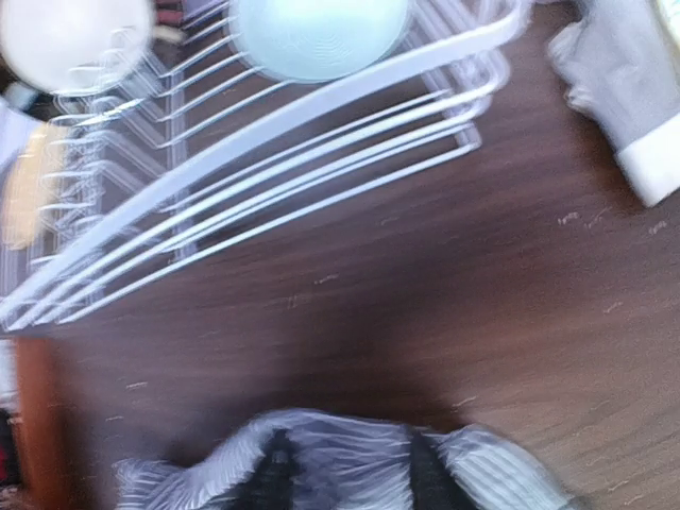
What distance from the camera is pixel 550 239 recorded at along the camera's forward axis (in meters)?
0.180

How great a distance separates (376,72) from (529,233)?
13.0 cm

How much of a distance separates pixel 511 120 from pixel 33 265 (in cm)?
53.3

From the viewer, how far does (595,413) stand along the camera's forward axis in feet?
0.499

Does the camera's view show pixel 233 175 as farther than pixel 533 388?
Yes

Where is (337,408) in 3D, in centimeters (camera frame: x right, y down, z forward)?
(-0.4, 9.2, 20.0)

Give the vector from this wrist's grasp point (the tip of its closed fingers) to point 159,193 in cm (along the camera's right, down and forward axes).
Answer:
(-7.6, -7.8, 3.9)

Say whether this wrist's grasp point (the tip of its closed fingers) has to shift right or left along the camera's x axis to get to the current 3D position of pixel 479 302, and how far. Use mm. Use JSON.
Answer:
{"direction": "right", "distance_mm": 72}

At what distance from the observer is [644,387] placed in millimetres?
144

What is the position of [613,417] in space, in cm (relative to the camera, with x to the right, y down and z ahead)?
(15.0, 9.1, 14.8)

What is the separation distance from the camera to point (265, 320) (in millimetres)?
226

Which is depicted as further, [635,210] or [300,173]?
[300,173]

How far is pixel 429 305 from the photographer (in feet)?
0.641

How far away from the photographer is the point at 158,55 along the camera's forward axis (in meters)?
0.265

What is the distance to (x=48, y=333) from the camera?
31.4 cm

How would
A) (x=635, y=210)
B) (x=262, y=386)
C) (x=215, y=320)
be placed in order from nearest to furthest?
(x=635, y=210), (x=262, y=386), (x=215, y=320)

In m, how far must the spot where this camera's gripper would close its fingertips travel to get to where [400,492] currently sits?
0.112

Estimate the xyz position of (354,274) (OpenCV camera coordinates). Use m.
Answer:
(0.006, 0.013, 0.213)

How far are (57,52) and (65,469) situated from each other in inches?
17.05

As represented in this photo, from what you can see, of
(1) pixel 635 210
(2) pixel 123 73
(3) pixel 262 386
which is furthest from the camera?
(2) pixel 123 73

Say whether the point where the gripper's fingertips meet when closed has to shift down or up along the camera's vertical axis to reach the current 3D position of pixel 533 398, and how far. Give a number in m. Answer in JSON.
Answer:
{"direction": "down", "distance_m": 0.024}

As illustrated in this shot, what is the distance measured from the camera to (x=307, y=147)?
239mm

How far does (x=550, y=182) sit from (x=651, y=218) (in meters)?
0.070

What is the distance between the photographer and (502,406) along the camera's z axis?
0.562ft

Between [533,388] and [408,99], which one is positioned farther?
[408,99]

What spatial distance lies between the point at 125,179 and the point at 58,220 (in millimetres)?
135

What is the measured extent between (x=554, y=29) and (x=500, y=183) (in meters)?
0.140
